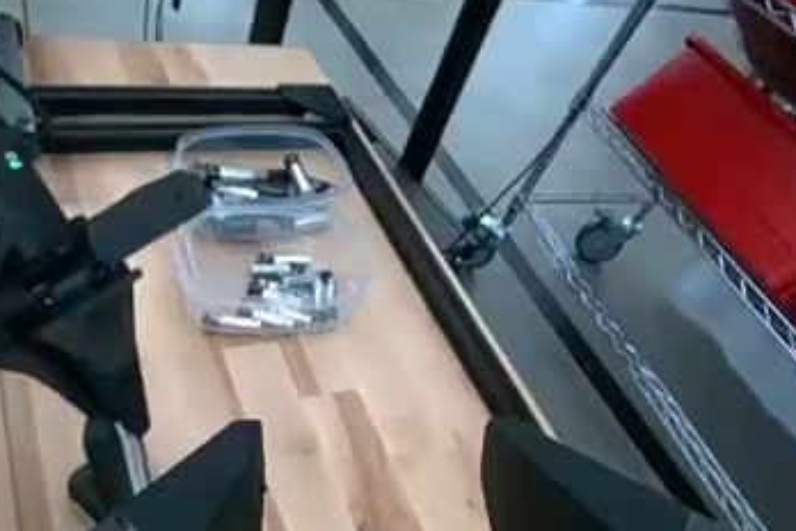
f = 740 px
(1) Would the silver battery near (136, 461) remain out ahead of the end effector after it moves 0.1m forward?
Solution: Yes
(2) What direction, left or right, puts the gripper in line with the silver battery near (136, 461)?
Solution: Left
